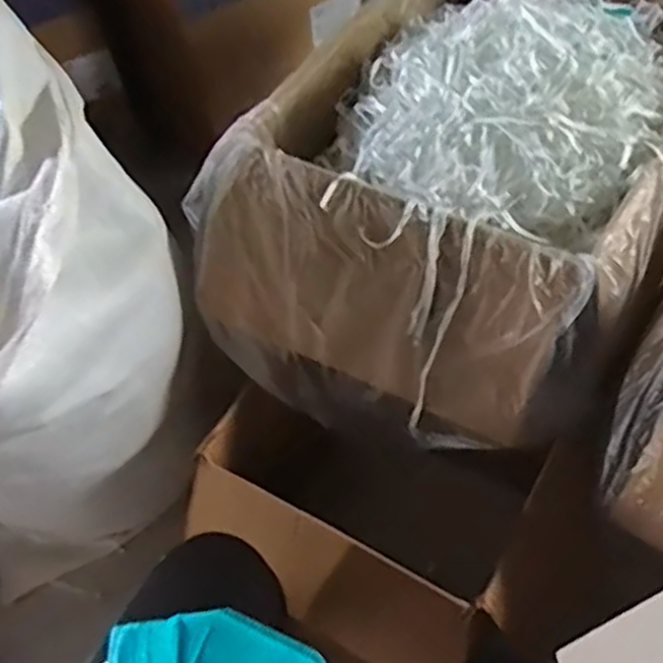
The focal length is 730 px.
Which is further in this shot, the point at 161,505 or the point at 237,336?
the point at 161,505

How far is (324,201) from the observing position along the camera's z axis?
0.78 m

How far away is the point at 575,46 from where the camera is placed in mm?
756

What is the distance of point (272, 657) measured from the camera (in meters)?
0.37

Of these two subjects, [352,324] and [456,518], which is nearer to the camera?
[352,324]

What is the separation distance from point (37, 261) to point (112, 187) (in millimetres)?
143

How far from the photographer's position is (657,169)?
0.78 meters

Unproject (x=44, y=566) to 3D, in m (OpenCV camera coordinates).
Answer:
(-0.427, 0.353, 1.135)

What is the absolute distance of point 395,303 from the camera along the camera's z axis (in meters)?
0.76

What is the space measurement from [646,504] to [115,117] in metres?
1.23

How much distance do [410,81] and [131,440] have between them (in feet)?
1.71

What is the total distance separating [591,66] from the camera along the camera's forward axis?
2.481ft

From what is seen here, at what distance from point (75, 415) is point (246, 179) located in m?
0.30

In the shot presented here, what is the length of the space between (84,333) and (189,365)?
0.40 meters

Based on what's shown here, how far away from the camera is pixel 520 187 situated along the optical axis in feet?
2.53

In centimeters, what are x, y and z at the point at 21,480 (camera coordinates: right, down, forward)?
(-32.7, 16.0, 81.3)

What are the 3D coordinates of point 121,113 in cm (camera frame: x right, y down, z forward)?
(-40.1, -42.0, 149.1)

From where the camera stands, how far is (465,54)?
0.80 metres

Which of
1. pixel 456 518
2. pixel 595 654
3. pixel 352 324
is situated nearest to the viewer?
pixel 595 654

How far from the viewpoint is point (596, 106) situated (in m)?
0.77

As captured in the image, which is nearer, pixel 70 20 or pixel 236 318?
pixel 236 318

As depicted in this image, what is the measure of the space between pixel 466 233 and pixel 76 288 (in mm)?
361

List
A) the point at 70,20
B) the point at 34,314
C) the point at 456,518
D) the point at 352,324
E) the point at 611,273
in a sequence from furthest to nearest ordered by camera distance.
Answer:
the point at 70,20
the point at 456,518
the point at 352,324
the point at 611,273
the point at 34,314
